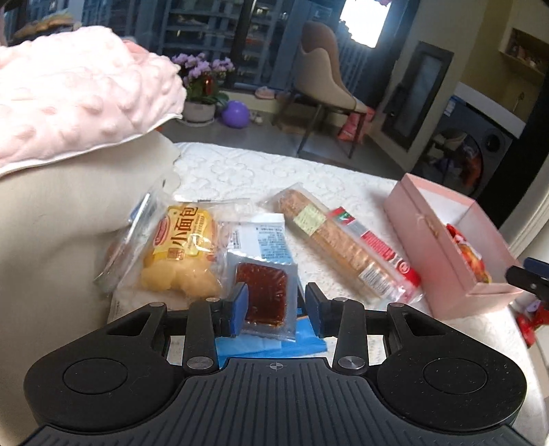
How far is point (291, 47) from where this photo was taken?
5.944 ft

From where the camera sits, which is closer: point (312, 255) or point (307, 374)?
point (307, 374)

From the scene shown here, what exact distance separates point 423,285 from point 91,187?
0.330 meters

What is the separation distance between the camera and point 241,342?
16.3 cm

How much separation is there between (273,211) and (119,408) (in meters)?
0.254

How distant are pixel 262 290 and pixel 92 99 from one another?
0.167 m

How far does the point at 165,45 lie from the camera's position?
1.709 meters

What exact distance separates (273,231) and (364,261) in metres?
0.091

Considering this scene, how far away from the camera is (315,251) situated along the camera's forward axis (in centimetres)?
25.9

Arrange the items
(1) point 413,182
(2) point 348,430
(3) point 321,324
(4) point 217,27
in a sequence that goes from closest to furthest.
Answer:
(2) point 348,430
(3) point 321,324
(1) point 413,182
(4) point 217,27

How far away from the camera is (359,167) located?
180.2cm

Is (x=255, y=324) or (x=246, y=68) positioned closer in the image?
(x=255, y=324)

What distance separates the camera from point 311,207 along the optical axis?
262 millimetres

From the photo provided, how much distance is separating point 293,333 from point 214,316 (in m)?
0.098

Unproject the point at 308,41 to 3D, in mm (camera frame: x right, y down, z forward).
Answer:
(206, -1172, 1308)

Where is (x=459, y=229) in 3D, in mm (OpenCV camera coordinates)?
(355, 5, 405)

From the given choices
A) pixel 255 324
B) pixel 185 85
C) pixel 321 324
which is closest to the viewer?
pixel 321 324

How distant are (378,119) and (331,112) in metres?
0.518

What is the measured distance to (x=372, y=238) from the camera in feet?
0.946

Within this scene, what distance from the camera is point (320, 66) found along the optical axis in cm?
133.5

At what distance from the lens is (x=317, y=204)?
266 mm

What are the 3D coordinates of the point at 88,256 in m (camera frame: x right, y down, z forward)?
(-0.126, 0.020, 0.138)
